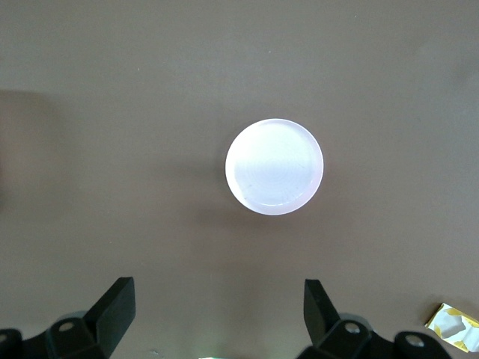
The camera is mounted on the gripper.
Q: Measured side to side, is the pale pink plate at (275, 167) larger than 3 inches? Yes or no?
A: Yes.
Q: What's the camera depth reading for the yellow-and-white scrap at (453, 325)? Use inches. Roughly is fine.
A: 25 inches.
